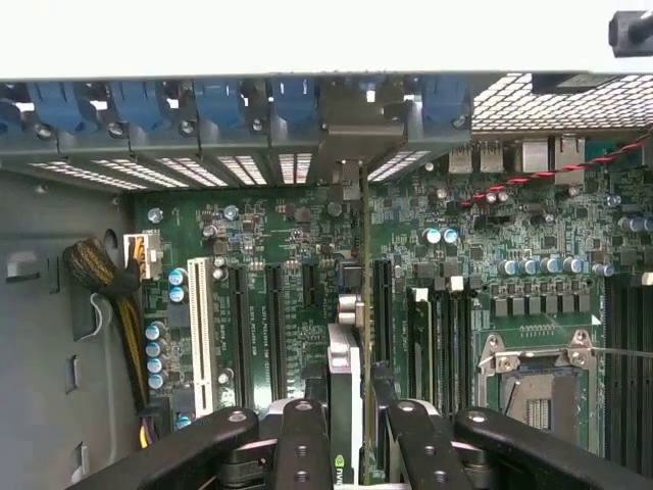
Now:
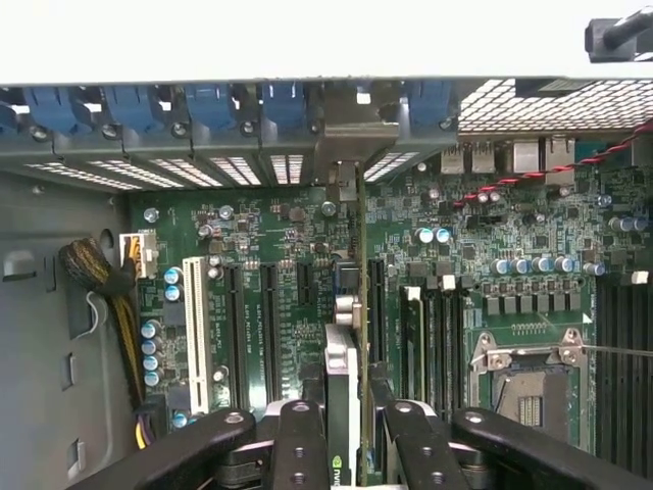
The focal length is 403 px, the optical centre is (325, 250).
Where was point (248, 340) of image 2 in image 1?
[253, 342]
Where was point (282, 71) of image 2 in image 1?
[296, 66]
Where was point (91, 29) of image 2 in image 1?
[99, 22]
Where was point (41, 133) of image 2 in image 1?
[46, 131]
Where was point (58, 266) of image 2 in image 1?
[62, 268]
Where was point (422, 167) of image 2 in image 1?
[430, 167]
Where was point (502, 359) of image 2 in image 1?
[510, 362]
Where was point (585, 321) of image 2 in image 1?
[594, 322]
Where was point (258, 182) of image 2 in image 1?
[264, 181]
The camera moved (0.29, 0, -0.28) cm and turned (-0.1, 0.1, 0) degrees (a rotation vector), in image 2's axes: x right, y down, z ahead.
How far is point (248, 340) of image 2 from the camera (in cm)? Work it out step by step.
Match in image 1: (253, 342)
Lens distortion: small
With the camera's turn undone = (253, 342) rotated by (0.1, -0.1, 0) degrees = (252, 341)
Parallax in x = 252 - 248 = 4 px, too small to triangulate
Estimated depth: about 23.2 cm
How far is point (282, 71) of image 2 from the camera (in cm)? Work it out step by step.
Match in image 1: (296, 66)
Lens distortion: small
With the camera's turn undone = (296, 66) rotated by (0.1, -0.1, 0) degrees = (295, 65)
Parallax in x = 295 - 282 = 13 px
Pixels from centre = 295 - 325 = -30 px
Depth = (focal length * move right - pixels from centre * move ahead) / parallax = (403 * 0.29 - (-30) * (-0.28)) / 13 = (116.87 - 8.4) / 13 = 108.47 / 13 = 8.3 cm
